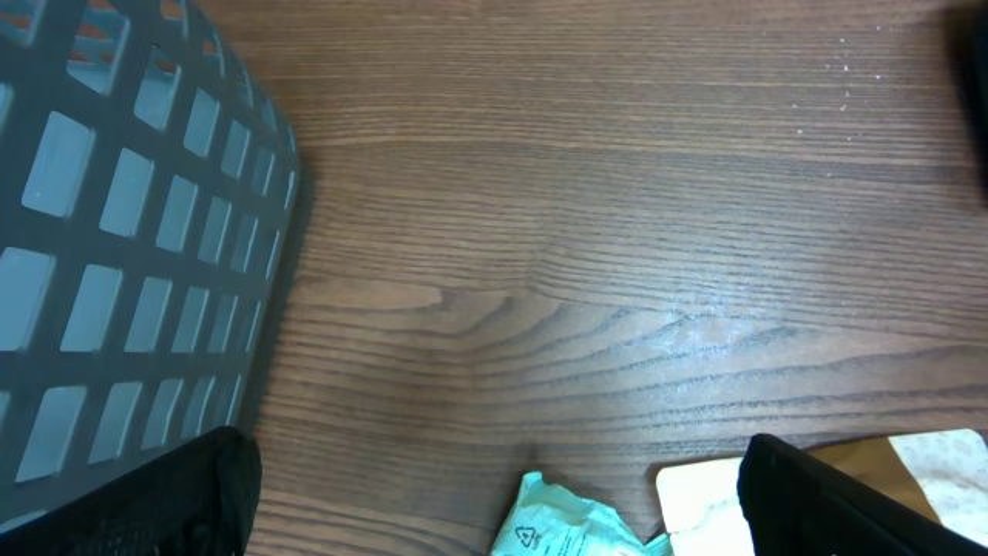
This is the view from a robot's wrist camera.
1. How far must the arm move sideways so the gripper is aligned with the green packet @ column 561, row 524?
right 3.1 centimetres
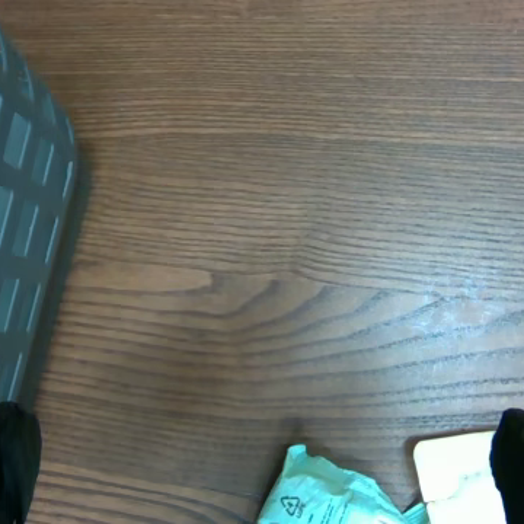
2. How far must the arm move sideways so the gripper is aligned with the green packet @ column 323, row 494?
right 3.1 centimetres
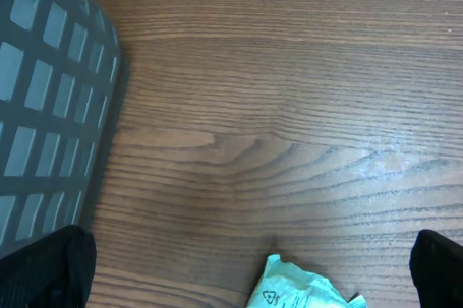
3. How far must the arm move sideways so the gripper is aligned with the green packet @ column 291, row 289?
right 3.0 centimetres
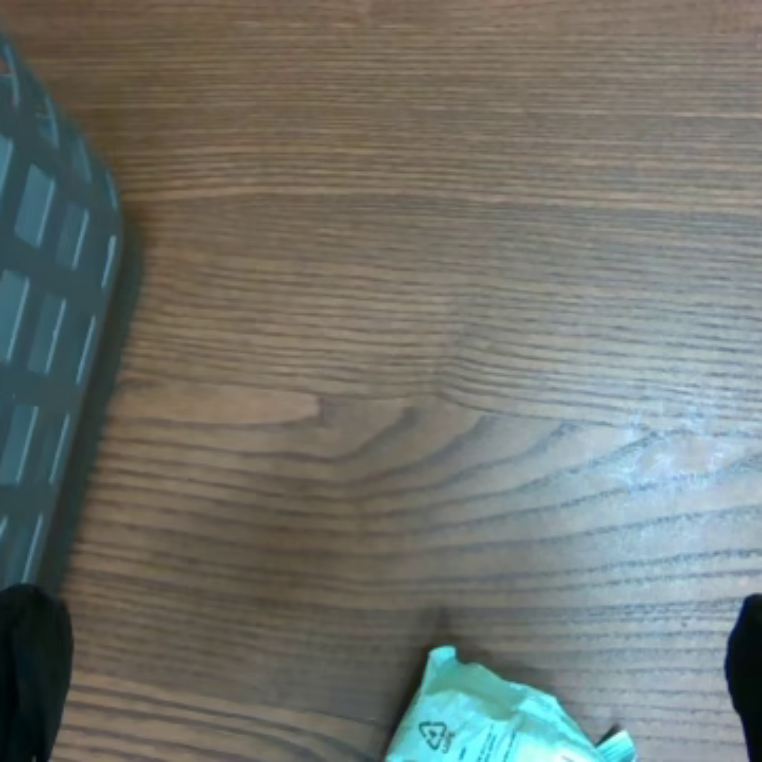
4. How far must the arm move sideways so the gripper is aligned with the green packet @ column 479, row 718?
right 3.0 centimetres
